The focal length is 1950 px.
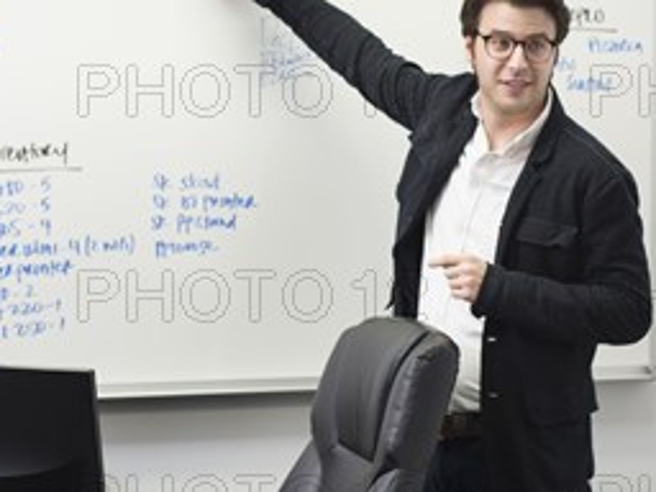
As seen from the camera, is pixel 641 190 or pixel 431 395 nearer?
pixel 431 395

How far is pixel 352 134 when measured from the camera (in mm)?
4364

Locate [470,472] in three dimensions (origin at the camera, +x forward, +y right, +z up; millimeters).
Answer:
(3801, 276, -440)

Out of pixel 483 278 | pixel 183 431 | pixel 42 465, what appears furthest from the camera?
pixel 183 431

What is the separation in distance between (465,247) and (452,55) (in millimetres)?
661

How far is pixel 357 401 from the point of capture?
134 inches

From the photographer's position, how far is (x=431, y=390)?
10.6 ft

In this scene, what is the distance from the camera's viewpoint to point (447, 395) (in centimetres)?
326

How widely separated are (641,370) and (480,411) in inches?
37.5

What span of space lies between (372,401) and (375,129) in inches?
46.3

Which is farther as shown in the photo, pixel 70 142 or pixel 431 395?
pixel 70 142

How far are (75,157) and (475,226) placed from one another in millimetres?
883

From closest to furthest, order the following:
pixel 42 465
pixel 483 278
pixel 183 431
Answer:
pixel 42 465 < pixel 483 278 < pixel 183 431

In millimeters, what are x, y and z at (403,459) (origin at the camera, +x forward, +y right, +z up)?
(3237, 125, -354)

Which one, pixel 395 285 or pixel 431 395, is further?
pixel 395 285

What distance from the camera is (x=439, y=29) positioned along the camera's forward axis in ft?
14.5

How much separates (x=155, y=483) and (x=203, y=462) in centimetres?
12

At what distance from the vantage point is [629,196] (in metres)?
3.81

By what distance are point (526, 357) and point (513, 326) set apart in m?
0.07

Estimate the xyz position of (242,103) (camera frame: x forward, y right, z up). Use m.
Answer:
(4.28, -0.19, 0.31)

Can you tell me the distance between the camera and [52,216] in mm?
4144

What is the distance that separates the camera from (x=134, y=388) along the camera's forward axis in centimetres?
423

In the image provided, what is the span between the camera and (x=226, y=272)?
4.29m
